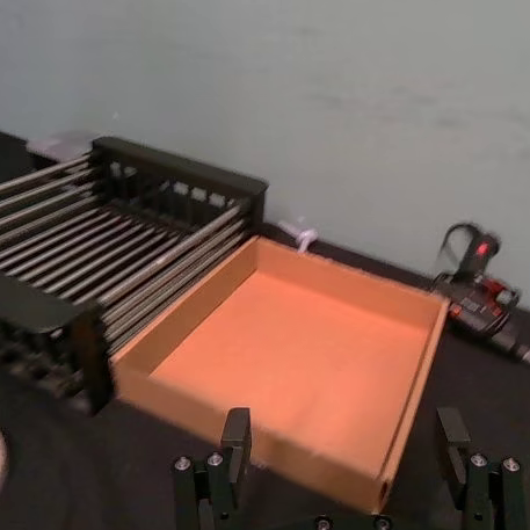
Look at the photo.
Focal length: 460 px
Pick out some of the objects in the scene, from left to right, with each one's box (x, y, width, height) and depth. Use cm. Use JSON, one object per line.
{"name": "orange cardboard box", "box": [112, 238, 334, 273], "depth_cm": 38.1}
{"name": "white plastic object", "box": [278, 218, 41, 35], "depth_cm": 51.5}

